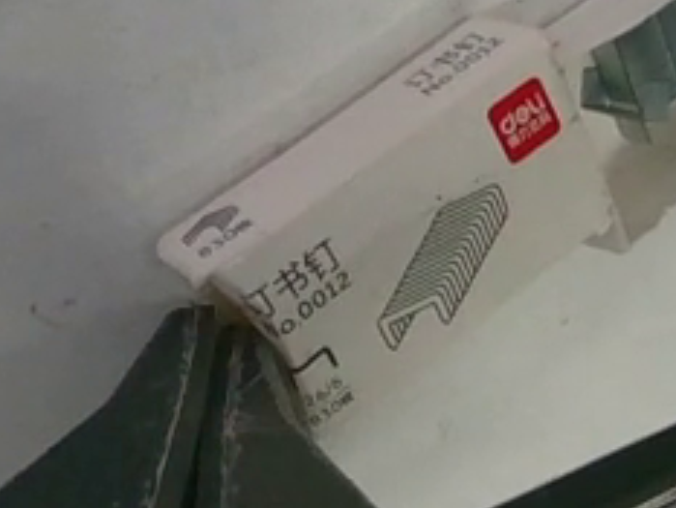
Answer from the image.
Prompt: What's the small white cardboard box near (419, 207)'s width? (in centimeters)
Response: Maybe 3.1 centimeters.

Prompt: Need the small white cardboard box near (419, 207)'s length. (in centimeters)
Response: Looks like 5.0 centimeters.

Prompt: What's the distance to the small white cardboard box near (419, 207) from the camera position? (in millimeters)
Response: That's 139 millimeters.

